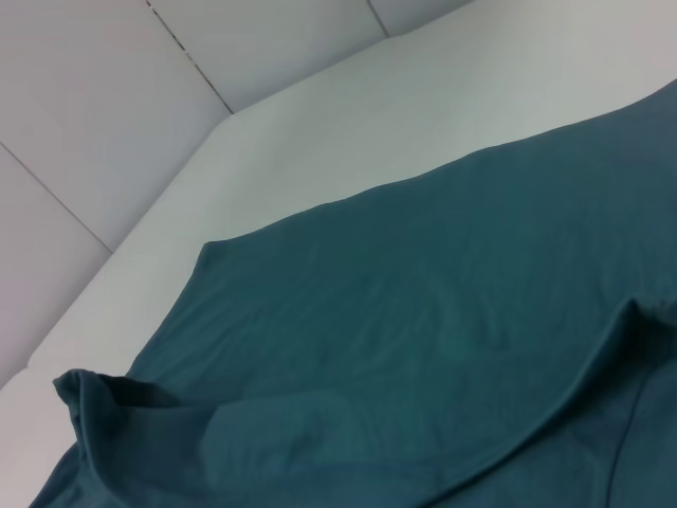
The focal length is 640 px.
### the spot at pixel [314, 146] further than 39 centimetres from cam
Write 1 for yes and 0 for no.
1

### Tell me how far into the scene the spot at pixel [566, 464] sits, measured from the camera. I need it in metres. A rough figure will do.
0.30

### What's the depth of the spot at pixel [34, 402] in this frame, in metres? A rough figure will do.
0.76

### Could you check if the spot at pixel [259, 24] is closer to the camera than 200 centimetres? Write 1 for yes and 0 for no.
1

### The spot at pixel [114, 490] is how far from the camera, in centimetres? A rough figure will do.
50

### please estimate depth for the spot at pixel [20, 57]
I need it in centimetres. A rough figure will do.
96

